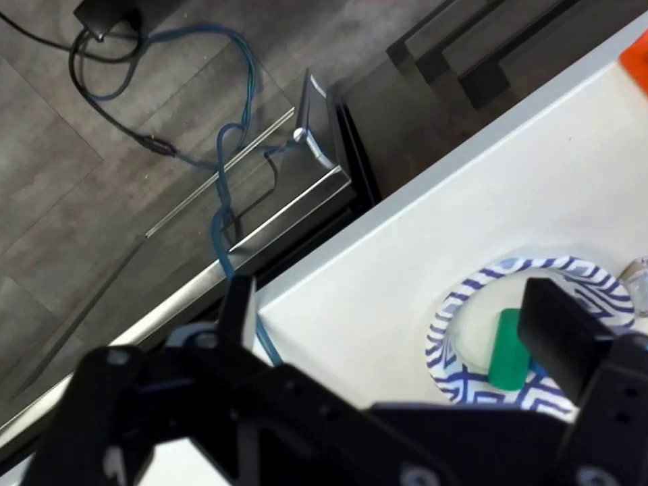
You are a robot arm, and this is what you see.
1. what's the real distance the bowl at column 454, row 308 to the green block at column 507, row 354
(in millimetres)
77 mm
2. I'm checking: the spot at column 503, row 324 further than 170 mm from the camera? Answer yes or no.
Yes
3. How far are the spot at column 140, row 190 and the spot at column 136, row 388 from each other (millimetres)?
1353 mm
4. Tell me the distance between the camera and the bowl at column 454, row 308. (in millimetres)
366 mm
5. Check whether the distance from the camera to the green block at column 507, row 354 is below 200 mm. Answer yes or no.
No
